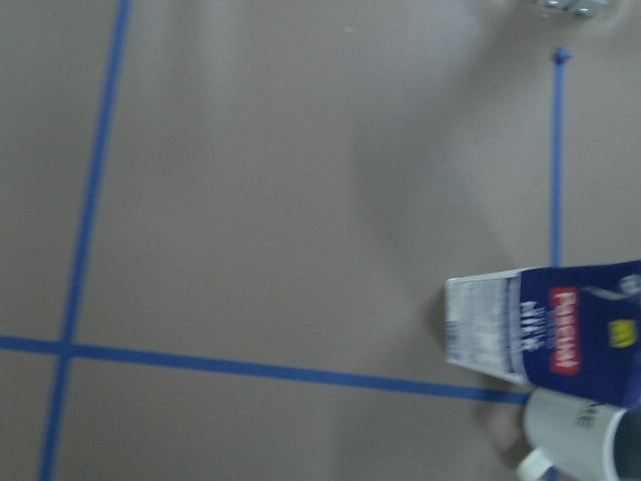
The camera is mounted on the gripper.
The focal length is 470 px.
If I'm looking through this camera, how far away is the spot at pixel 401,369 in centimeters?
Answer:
38.7 cm
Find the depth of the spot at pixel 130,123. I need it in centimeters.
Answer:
37.9 cm
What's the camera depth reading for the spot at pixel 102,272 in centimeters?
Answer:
36.2 cm
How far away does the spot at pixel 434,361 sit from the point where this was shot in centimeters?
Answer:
39.2 cm
